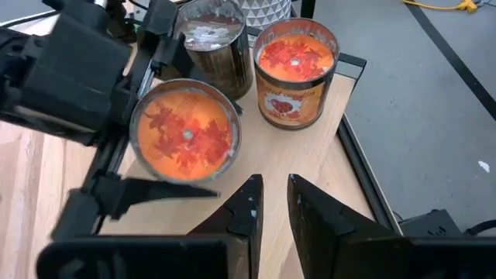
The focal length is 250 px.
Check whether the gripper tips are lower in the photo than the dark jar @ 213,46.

yes

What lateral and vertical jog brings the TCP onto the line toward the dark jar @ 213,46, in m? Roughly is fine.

left by 0.04 and up by 0.06

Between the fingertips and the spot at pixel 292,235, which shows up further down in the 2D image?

the spot at pixel 292,235

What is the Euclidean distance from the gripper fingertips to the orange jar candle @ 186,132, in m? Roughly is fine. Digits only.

0.11

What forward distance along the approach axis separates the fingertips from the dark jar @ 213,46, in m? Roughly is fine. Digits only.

0.15

